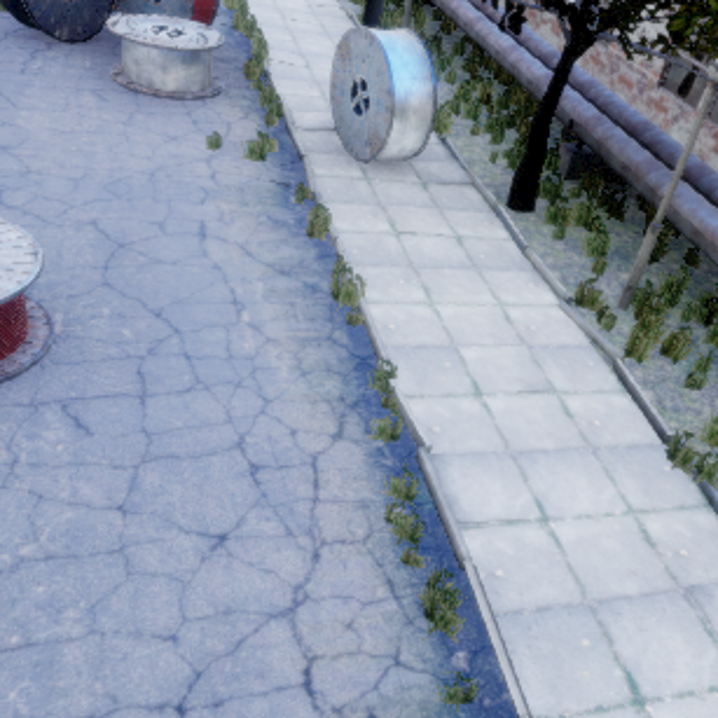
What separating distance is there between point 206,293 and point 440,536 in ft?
15.1

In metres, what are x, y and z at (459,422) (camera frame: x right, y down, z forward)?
(1.14, 0.73, 8.20)

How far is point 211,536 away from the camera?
644cm

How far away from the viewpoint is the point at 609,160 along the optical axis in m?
13.5

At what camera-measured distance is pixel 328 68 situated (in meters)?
18.4

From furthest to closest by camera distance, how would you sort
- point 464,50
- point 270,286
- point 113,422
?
1. point 464,50
2. point 270,286
3. point 113,422

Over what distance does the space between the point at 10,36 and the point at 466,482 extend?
1414cm

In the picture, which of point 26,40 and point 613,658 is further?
point 26,40

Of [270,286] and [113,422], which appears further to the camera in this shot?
[270,286]

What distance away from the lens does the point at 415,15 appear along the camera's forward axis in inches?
946

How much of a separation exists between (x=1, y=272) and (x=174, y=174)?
200 inches

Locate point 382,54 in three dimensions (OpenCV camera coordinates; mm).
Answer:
(448, -4746, 12691)

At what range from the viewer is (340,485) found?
23.5 feet

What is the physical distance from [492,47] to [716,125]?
5.56 meters

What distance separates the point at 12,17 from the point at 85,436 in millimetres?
13558

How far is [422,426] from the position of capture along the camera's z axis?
8049 mm

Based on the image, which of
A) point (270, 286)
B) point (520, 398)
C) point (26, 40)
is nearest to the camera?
point (520, 398)

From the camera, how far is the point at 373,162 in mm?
14095

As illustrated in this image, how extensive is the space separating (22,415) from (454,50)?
57.3ft

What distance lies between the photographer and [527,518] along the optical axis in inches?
278

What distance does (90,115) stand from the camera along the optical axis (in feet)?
45.1

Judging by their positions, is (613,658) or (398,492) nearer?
(613,658)

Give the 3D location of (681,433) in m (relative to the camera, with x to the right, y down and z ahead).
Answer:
(3.87, 0.91, 8.58)
